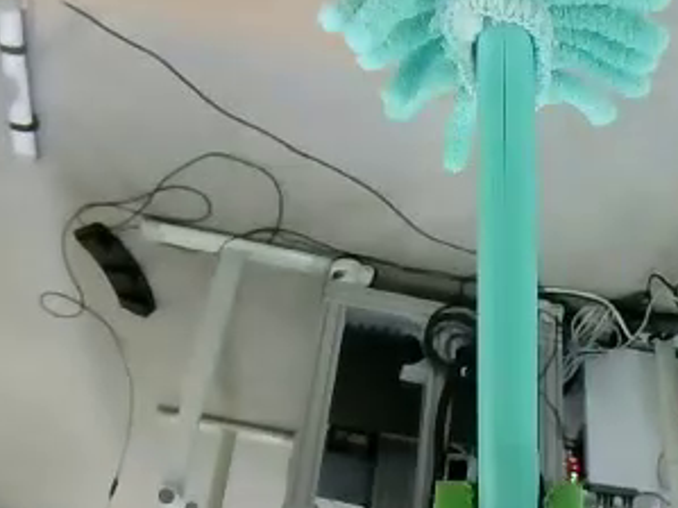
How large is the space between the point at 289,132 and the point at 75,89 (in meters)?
0.508

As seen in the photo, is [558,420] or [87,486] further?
[87,486]

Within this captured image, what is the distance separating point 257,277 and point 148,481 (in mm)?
1679

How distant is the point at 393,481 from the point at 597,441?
0.568m

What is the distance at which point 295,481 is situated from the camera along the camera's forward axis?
171.8cm

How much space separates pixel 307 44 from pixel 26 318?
2.299 metres

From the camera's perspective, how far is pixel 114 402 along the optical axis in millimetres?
2907

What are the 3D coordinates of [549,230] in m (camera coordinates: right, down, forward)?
(0.485, -0.057, 1.864)

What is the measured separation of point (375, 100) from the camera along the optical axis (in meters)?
1.695

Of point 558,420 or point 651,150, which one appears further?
point 558,420

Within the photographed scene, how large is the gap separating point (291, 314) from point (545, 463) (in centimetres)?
84.7

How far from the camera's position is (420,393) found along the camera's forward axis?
199.1 cm

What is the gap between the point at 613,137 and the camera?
5.294 ft

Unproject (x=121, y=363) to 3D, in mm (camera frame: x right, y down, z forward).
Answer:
(-736, 354, 2684)

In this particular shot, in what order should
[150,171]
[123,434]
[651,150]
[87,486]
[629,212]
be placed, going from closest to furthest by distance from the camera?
[651,150]
[629,212]
[150,171]
[123,434]
[87,486]

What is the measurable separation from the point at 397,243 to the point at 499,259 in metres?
1.888

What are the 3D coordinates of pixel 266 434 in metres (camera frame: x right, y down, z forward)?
(-0.265, 0.622, 2.837)

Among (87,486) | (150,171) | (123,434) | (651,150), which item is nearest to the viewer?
(651,150)

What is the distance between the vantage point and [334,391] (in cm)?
205.8

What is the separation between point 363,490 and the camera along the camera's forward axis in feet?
7.129

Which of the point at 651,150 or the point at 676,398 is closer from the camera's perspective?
the point at 651,150

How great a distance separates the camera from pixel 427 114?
1697mm

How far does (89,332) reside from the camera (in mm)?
2574
